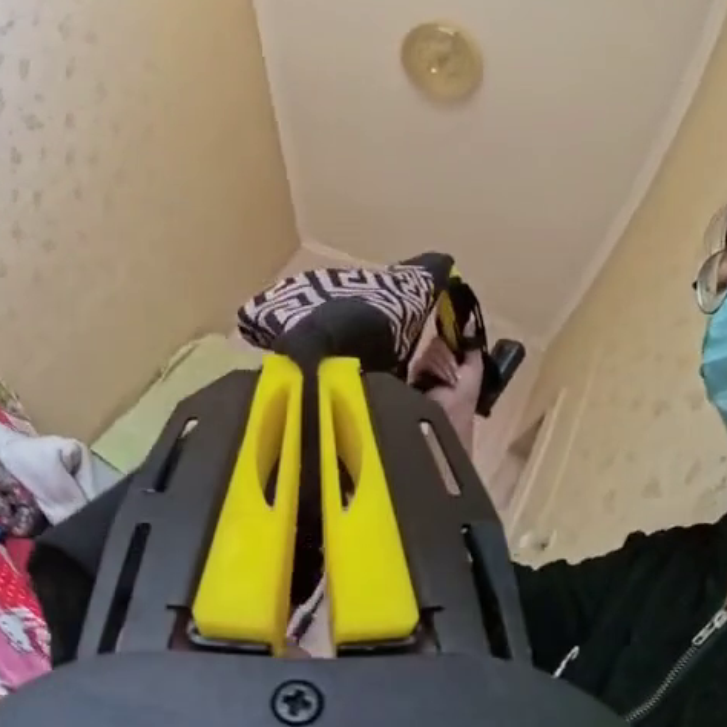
(1) closer to camera: the surface at column 42, row 309 or the surface at column 98, row 39? Reply in plain English.
Solution: That's the surface at column 98, row 39.
(2) Measure the surface at column 42, row 309 to the surface at column 522, row 224, straight line. Reply in plain English.
Solution: Close to 2.48 m.
(3) What depth would a depth sensor at the camera report for the surface at column 522, row 224? Reply in plain English.
Solution: It's 2.31 m away.
(4) please estimate depth for the surface at column 9, row 269
Reply in plain English.
Solution: About 1.35 m from the camera.
